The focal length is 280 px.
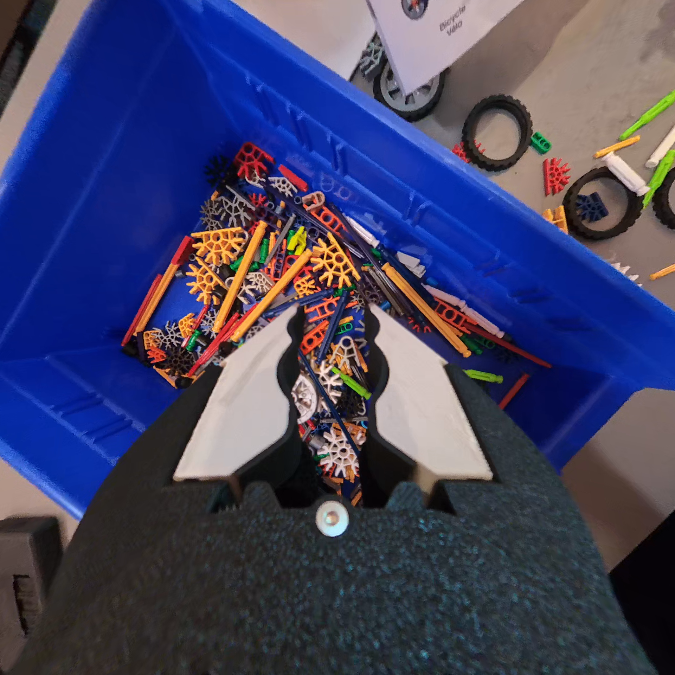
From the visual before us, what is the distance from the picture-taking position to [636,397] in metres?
0.195

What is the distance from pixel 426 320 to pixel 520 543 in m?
0.156

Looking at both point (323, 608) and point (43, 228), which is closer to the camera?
point (323, 608)

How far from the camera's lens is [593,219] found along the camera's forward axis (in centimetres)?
18.5

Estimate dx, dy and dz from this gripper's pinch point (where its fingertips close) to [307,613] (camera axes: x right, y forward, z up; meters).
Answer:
(-0.004, -0.111, -0.055)

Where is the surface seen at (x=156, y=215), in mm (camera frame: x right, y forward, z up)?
(-115, 180, 78)

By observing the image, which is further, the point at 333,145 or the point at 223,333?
the point at 223,333

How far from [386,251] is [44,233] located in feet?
0.598

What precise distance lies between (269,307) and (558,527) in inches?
7.47

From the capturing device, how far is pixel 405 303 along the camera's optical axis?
192 mm

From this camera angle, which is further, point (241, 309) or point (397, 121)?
point (241, 309)

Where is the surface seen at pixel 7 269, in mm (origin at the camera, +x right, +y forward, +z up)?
(-159, 136, 33)

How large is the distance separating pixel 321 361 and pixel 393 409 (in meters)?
0.127

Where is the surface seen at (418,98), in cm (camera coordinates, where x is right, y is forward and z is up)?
(5.4, 18.8, 15.8)

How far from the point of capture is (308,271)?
0.658ft

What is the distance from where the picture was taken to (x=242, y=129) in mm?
184

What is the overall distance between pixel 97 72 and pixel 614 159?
0.277 meters

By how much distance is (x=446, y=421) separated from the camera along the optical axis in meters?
0.074

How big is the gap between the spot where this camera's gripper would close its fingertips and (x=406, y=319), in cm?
7.0

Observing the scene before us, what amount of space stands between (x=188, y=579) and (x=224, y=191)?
0.726ft

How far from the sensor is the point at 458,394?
8.2cm

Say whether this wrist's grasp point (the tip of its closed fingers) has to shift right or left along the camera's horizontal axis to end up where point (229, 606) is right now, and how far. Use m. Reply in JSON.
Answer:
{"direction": "left", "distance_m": 0.016}

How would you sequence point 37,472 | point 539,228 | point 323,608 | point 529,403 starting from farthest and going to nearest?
point 529,403 → point 37,472 → point 539,228 → point 323,608

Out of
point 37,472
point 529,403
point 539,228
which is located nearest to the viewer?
point 539,228

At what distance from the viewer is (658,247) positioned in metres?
0.186

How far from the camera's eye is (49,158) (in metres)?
0.122

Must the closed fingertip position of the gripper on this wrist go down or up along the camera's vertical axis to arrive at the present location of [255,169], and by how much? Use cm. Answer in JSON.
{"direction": "up", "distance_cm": 10.3}
